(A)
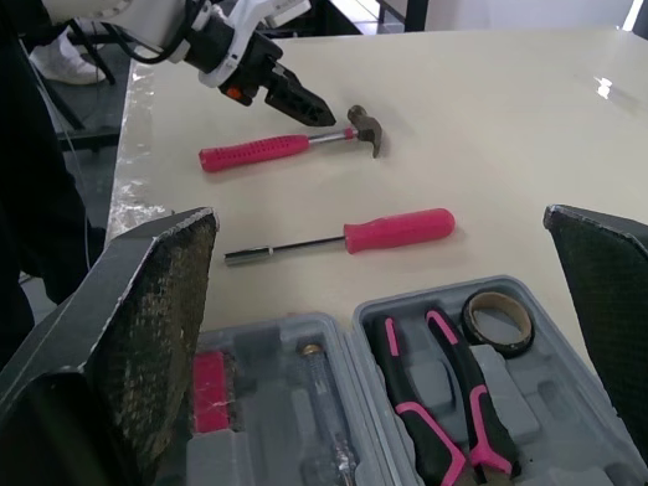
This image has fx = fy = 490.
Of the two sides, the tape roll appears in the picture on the right.
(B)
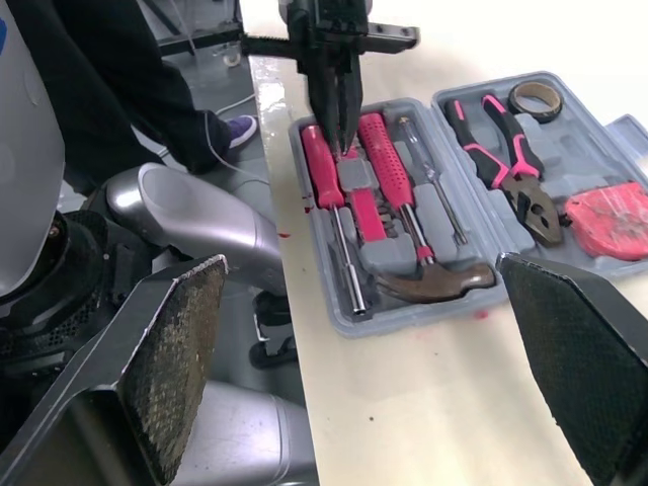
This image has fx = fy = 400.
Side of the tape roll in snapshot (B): right.
